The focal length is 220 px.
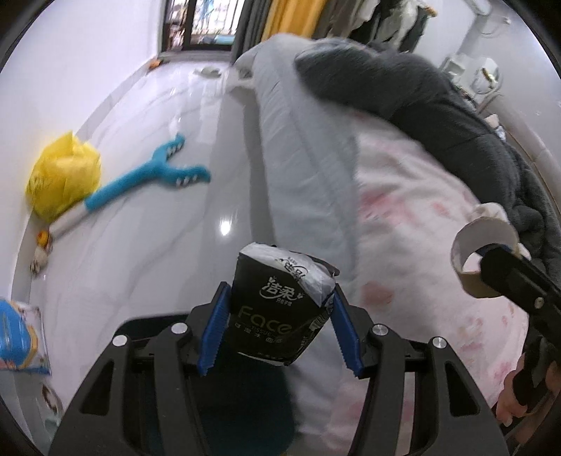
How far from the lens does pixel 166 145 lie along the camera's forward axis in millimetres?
691

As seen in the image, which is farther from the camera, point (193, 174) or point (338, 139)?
point (193, 174)

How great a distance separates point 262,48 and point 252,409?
1.254 m

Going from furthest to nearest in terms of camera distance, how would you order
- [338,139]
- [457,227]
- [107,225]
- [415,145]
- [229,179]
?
1. [229,179]
2. [107,225]
3. [415,145]
4. [338,139]
5. [457,227]

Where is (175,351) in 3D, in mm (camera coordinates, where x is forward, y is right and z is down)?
(60, -35, 41)

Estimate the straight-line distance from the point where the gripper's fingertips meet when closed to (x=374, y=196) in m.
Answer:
0.141

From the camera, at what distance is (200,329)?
3.02 inches

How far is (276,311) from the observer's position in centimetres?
10.8

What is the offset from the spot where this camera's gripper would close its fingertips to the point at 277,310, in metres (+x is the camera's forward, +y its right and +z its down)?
(-0.023, -0.001, 0.006)

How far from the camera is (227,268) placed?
0.564m

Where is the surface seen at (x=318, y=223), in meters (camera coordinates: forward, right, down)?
(0.273, 0.050, -0.011)

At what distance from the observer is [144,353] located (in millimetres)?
60

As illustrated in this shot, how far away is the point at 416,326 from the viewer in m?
0.144

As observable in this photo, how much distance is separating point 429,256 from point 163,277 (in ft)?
1.861

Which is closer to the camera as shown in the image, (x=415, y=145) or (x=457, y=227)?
(x=457, y=227)

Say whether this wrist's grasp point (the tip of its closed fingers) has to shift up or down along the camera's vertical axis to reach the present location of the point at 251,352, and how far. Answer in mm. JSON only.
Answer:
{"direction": "down", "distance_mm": 42}

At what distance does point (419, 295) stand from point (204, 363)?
0.561 ft

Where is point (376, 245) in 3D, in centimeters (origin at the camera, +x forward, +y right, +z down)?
(18.7, 9.1, 1.2)

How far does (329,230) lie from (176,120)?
95.7cm

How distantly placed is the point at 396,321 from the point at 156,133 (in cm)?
102.1

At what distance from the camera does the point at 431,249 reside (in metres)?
0.169

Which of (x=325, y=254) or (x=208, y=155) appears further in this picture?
(x=208, y=155)

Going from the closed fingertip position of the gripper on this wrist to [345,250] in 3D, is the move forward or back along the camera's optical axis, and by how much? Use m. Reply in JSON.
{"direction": "forward", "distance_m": 0.095}

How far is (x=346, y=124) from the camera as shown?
0.896ft

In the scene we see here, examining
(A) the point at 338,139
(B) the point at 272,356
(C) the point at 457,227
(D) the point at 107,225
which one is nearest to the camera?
(B) the point at 272,356

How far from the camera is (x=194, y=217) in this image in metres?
0.616

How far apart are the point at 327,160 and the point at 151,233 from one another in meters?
0.527
